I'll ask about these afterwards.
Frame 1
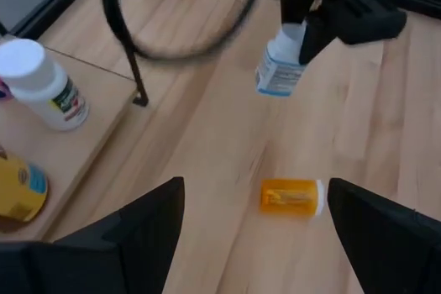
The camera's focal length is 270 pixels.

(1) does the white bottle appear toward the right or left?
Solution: Left.
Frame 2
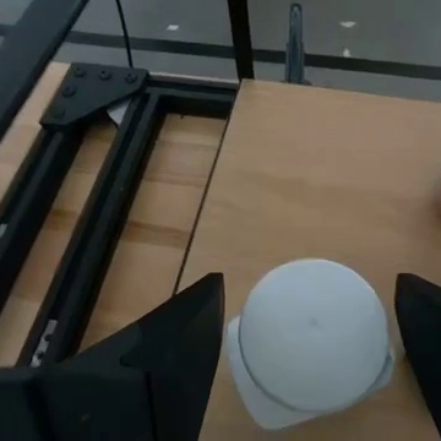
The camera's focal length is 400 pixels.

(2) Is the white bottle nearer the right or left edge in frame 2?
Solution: Right.
